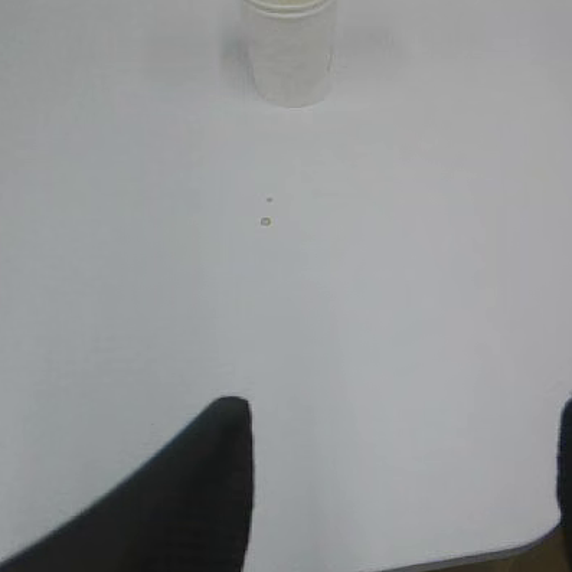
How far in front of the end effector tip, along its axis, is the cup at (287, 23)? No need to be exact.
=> 35 centimetres or so.
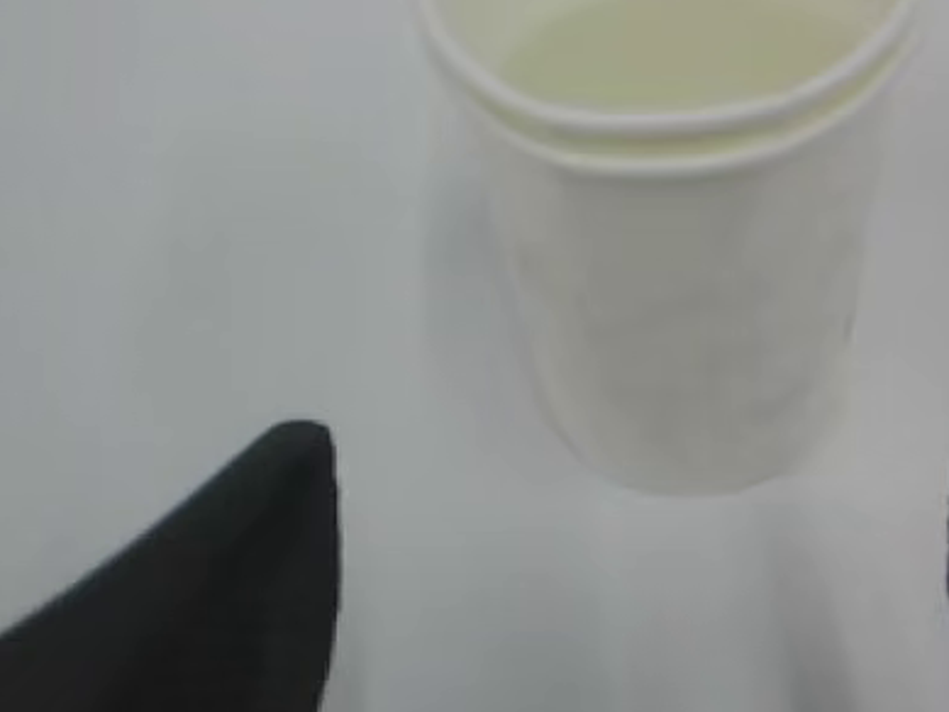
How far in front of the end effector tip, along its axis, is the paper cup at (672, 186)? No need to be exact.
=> 3 centimetres or so.
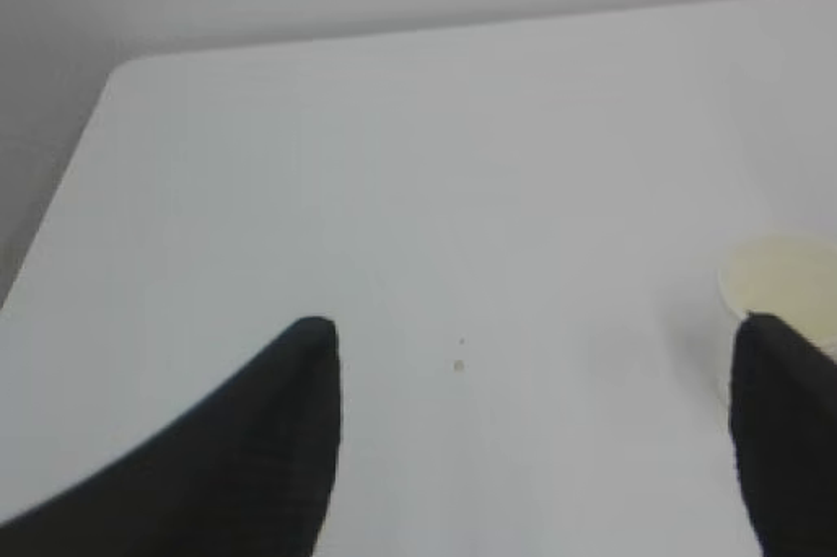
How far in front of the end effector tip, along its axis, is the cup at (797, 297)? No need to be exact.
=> 28 centimetres or so.
